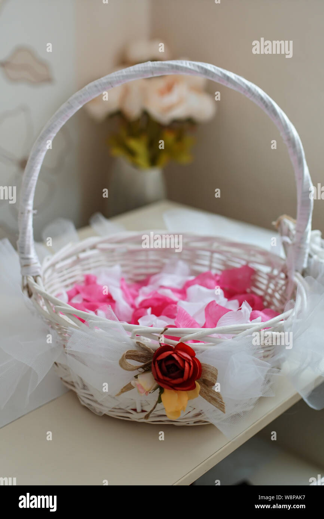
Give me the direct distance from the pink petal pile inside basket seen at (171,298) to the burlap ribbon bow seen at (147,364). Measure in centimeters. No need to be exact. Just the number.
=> 17
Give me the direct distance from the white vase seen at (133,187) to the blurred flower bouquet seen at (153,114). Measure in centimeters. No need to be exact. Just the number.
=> 14
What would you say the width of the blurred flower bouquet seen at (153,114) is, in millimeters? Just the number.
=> 250
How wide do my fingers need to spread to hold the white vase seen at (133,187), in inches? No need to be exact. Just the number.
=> 4
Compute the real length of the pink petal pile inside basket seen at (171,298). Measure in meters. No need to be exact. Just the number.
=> 0.25
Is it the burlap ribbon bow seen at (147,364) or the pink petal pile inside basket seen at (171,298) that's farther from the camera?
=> pink petal pile inside basket
